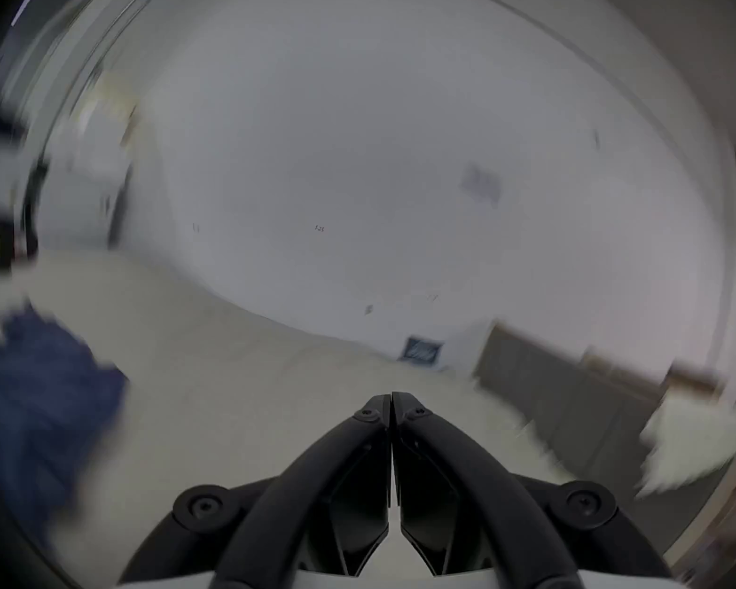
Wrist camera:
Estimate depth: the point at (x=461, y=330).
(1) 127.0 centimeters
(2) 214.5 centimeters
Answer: 1
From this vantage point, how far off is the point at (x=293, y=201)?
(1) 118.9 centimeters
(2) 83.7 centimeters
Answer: 1
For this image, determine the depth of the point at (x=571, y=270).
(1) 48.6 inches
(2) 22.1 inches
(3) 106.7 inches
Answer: 1
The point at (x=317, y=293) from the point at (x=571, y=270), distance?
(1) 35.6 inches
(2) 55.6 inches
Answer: 2
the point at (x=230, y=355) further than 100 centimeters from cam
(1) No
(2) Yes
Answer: 1
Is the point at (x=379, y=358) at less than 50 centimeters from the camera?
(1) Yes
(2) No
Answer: 2
